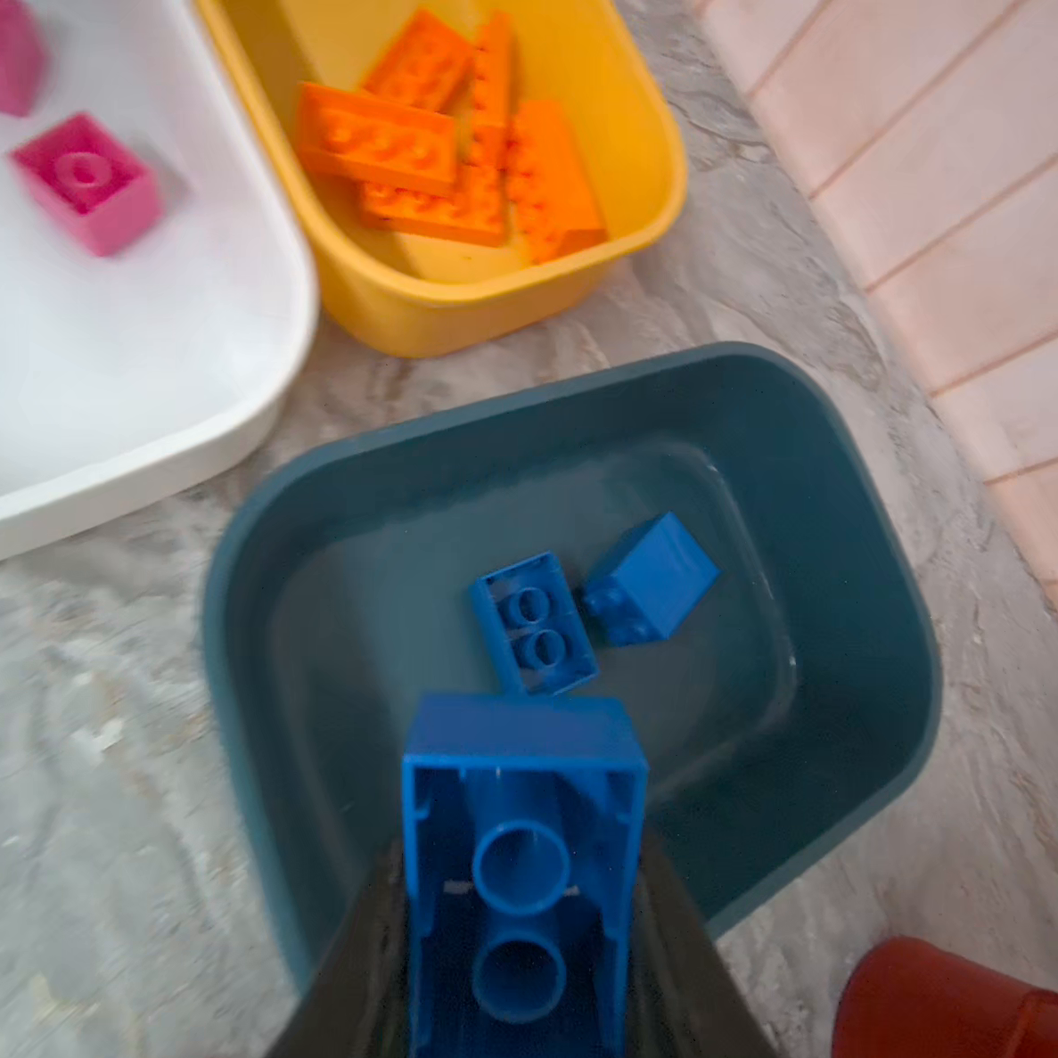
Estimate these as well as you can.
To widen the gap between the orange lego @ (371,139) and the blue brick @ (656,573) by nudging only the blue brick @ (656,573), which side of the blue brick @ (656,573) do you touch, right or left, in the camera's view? left
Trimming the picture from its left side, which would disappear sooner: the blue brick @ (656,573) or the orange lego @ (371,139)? the orange lego
